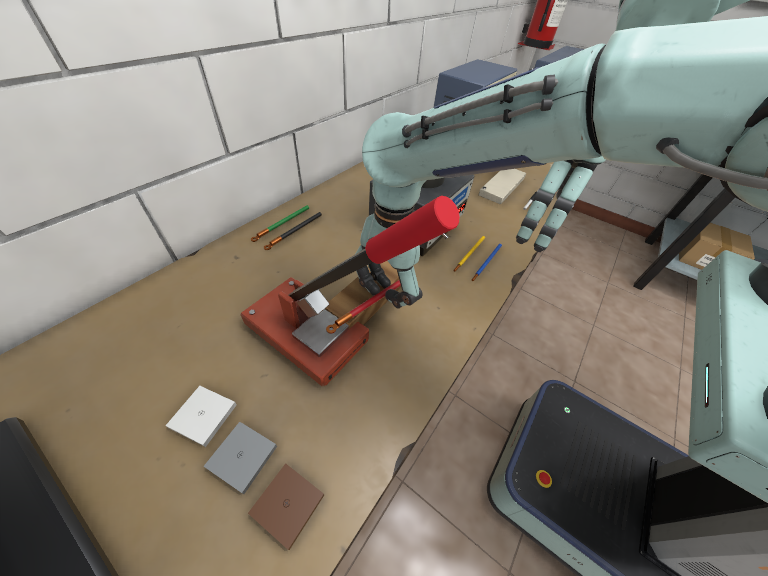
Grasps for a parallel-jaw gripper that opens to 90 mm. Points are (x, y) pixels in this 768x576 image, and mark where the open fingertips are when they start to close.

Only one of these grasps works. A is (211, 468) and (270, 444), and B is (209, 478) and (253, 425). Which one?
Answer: B

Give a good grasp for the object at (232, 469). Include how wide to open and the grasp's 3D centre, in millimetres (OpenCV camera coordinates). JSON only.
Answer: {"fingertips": [[220, 485], [260, 430]], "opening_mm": 85, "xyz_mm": [-216, 256, 479]}

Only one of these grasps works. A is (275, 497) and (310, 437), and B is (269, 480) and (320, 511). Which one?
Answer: B

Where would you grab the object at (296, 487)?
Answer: [[264, 484], [312, 525]]

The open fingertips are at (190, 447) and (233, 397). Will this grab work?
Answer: Yes

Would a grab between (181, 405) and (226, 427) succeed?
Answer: Yes

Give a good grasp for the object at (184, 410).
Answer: [[179, 441], [223, 392]]

